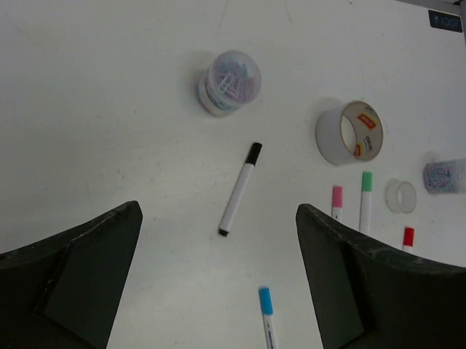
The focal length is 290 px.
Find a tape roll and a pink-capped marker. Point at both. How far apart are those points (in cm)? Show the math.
Tape roll: pixel (361, 115), depth: about 41.3 cm
Pink-capped marker: pixel (337, 193), depth: about 40.8 cm
Offset across the image: about 11.8 cm
Depth offset = 41.3 - 40.8 = 0.5 cm
Distance = sqrt(offset across the image^2 + depth offset^2) = sqrt(11.8^2 + 0.5^2) = 11.8 cm
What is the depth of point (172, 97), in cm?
32.6
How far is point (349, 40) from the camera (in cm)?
44.7
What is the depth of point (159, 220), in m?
0.311
